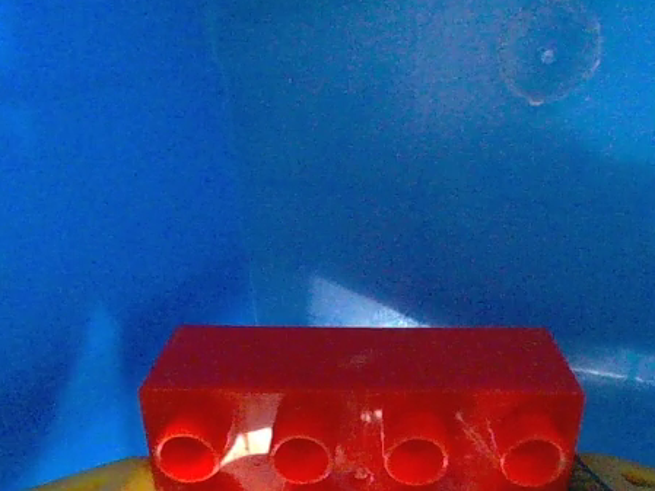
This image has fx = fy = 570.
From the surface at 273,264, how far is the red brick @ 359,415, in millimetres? 57
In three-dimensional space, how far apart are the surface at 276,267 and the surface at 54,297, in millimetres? 54
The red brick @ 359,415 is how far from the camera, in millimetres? 82
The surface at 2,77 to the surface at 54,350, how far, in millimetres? 39
